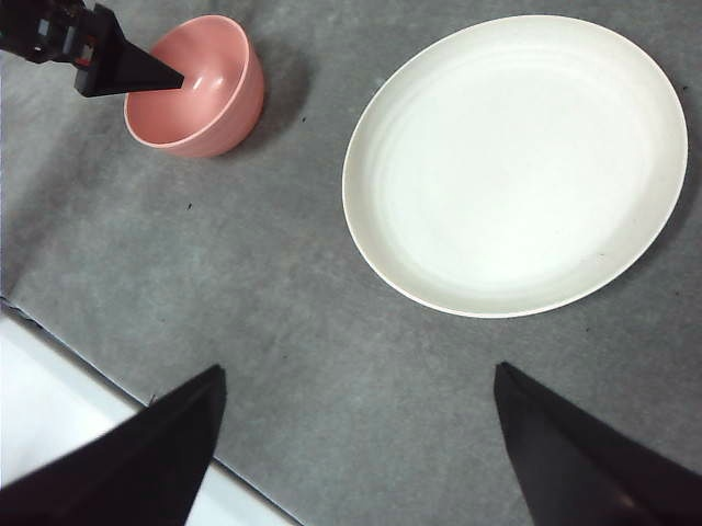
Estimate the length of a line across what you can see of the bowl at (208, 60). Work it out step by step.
Real size ≈ 12.0 cm
Edge pixels: (169, 152), (236, 23)
Size in the image = √((236 − 169)² + (152 − 23)²) = 145 px
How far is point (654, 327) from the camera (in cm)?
26.5
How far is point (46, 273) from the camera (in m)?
0.484
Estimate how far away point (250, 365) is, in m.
0.358
